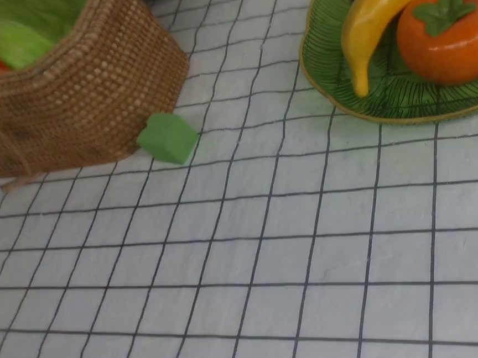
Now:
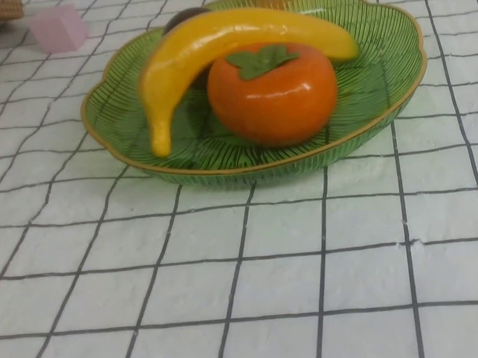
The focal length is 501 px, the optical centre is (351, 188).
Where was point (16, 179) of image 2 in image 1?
[257, 117]
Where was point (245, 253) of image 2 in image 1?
[439, 179]
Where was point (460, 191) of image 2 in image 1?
out of view
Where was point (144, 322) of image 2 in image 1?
[375, 229]
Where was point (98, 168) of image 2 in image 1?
[315, 107]
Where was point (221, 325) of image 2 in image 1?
[429, 234]
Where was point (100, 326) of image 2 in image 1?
[347, 231]
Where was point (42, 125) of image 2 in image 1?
[260, 66]
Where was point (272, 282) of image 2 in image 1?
[462, 203]
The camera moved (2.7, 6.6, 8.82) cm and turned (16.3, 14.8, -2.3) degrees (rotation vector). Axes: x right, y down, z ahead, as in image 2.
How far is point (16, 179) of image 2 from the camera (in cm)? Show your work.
Same point in image 1: (257, 117)
Lens distortion: small
Without the rotation = (257, 117) rotated by (-16.3, -14.8, 2.3) degrees = (112, 255)
Parallax in x = 112 - 16 = 96 px
Pixels from centre = 112 - 351 = -239 px
Depth = (focal length × move right - pixels from centre × move ahead) / parallax = (501 × 2.7 - (-239) × 8.82) / 96 = (1352.7 - (-2107.98)) / 96 = 3460.68 / 96 = 36.0 cm
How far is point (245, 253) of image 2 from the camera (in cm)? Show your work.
Same point in image 1: (439, 179)
Lens distortion: small
Without the rotation = (439, 179) rotated by (-16.3, -14.8, 2.3) degrees = (306, 326)
Parallax in y = 326 - 253 = 73 px
Pixels from centre = 326 - 188 = 138 px
Depth = (focal length × move down - pixels from centre × move ahead) / parallax = (501 × 6.6 - 138 × 8.82) / 73 = (3306.6 - 1217.16) / 73 = 2089.44 / 73 = 28.6 cm
